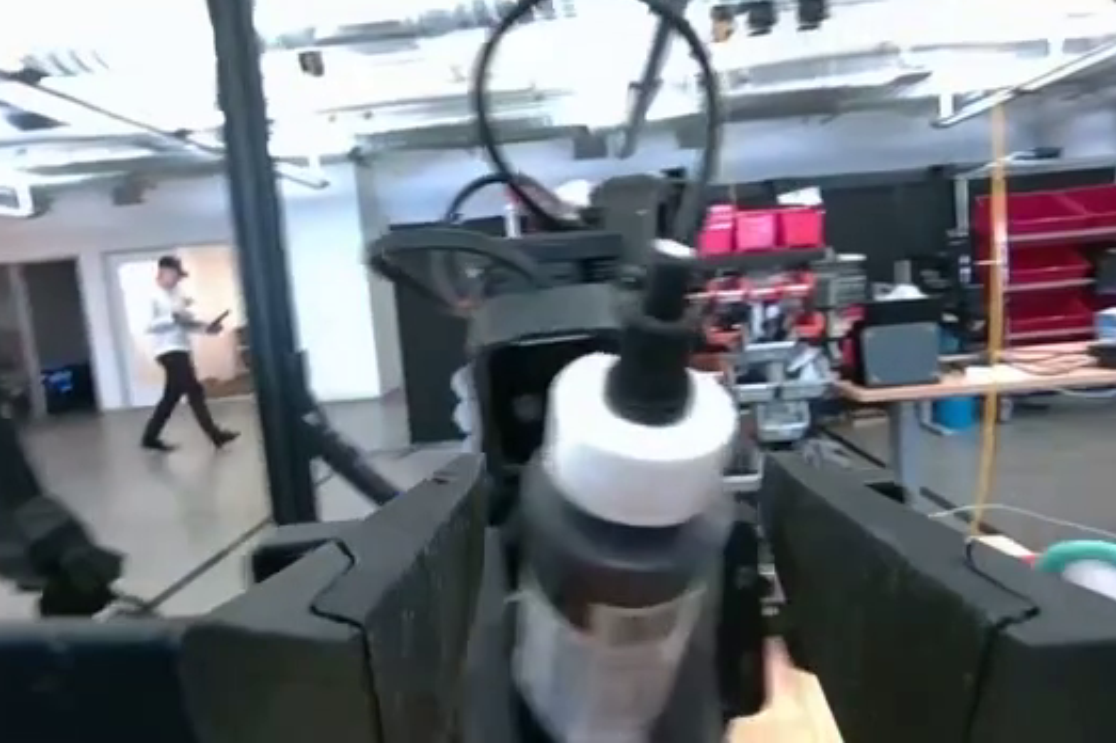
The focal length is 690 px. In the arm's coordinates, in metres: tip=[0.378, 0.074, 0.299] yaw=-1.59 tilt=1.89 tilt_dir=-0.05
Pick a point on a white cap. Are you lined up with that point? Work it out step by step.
White cap: at (634, 472)
Where the gripper would land, going straight down: (625, 481)
Gap right in the image ≈ 0.001 m
Gap up in the image ≈ -0.007 m
Image right, in the arm's axes = (cos(yaw), sin(yaw)) = (cos(-1.59), sin(-1.59)) = (-0.019, -1.000)
Image up, in the arm's axes = (-sin(yaw), cos(yaw)) = (1.000, -0.019)
Move = gap right × image right + gap up × image up = 0.001 × (-0.019, -1.000) + (-0.007) × (1.000, -0.019) = (-0.007, -0.001) m
Goal = tip + move = (0.378, 0.074) + (-0.007, -0.001) = (0.371, 0.073) m
Length of the move = √((-0.007)² + (-0.001)²) = 0.007 m
Lined up (within 0.02 m)? 0.007 < 0.02, so yes
